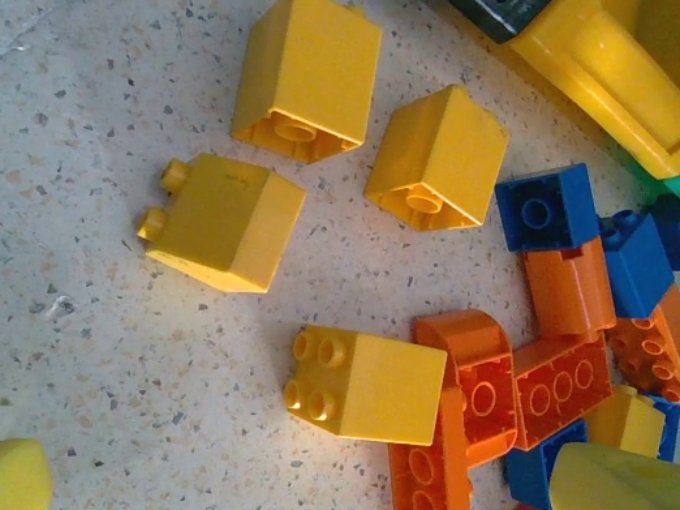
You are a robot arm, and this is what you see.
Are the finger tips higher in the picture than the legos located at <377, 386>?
No.

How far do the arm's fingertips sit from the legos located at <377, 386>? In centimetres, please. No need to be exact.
7 centimeters in a straight line.

